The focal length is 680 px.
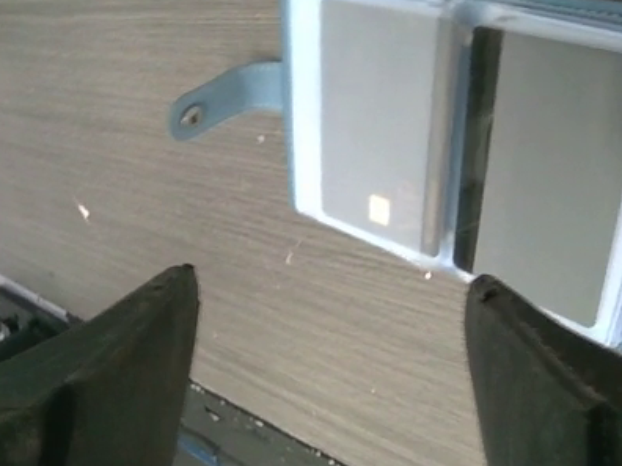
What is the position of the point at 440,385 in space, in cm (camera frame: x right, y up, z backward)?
(5.4, -6.3, -28.1)

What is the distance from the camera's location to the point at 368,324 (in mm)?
298

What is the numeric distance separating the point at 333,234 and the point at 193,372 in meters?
0.183

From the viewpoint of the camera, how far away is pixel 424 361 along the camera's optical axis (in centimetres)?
28.2

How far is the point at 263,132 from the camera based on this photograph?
0.295m

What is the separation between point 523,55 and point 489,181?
0.042 meters

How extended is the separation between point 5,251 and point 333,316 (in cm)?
38.1

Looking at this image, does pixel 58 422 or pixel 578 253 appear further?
pixel 578 253

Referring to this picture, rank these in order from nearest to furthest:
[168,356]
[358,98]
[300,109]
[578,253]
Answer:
[168,356] → [578,253] → [358,98] → [300,109]

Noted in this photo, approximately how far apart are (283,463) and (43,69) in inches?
10.75

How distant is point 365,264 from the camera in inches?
11.17

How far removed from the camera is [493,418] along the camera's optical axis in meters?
0.123

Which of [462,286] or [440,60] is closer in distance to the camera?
[440,60]

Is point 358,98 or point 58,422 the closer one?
point 58,422

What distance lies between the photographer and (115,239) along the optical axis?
0.433 m

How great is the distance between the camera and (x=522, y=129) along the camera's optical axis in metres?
0.198

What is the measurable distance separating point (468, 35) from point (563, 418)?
142mm

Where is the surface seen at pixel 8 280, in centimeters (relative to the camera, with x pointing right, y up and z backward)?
(-26.2, -4.0, -60.3)

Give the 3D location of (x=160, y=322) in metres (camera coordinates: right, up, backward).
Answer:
(-0.027, -0.016, -0.123)

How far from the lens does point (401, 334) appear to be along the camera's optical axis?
0.286 metres

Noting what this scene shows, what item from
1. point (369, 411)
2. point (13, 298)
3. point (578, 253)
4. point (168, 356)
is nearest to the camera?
point (168, 356)

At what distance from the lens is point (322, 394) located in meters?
0.343

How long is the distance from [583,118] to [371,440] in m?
0.202
